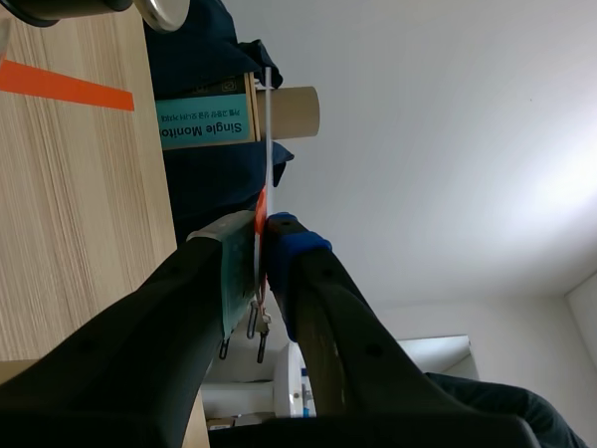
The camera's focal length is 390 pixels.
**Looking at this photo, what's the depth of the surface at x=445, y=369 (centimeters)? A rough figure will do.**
It's about 260 cm away.

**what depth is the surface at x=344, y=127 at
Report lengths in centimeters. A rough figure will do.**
Estimated at 117 cm.

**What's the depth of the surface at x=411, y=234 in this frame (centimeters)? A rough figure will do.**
169 cm, roughly.

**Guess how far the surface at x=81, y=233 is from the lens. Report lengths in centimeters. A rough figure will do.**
Approximately 31 cm.

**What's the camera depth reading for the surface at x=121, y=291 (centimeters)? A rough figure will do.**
Somewhere near 36 cm.

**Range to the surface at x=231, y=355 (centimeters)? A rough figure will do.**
About 254 cm.

